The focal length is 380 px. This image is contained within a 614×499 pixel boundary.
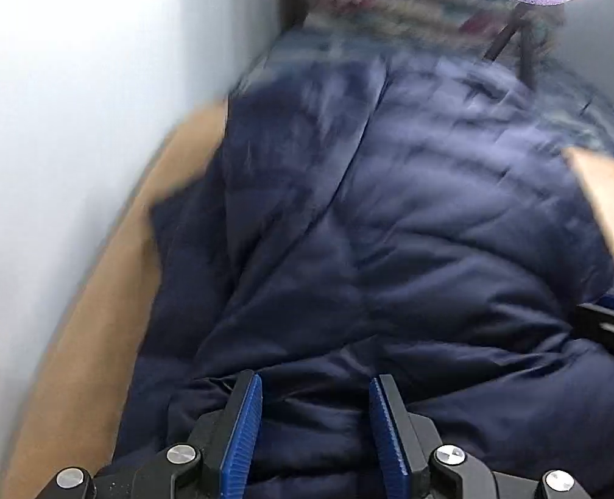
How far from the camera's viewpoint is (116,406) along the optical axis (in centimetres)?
14.1

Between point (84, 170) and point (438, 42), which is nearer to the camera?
point (84, 170)

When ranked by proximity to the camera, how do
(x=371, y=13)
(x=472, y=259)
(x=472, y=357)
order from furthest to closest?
(x=371, y=13), (x=472, y=259), (x=472, y=357)

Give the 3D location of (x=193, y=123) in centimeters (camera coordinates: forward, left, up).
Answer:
(34.2, 11.1, 12.5)

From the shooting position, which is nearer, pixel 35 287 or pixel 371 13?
pixel 35 287

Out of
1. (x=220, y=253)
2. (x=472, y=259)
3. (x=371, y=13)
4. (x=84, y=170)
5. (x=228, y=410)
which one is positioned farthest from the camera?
(x=371, y=13)

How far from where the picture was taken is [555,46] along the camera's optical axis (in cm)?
104.9

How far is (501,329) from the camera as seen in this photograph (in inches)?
4.95

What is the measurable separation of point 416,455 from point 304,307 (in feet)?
0.23

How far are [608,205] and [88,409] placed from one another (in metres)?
0.44

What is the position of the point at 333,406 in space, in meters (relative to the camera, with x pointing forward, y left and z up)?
(0.113, -0.009, -0.050)

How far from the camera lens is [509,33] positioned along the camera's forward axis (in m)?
0.36

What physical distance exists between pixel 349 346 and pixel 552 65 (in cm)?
135.6

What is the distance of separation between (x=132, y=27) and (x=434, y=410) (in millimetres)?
319

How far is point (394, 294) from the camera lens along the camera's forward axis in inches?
5.24

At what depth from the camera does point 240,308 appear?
0.437ft

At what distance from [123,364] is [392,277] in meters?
0.13

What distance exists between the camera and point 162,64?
0.30 metres

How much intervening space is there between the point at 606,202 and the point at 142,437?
0.42m

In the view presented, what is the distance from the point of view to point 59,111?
17.8 centimetres

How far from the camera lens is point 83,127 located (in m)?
0.20

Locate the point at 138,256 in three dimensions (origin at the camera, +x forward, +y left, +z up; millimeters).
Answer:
(210, 102, -2)
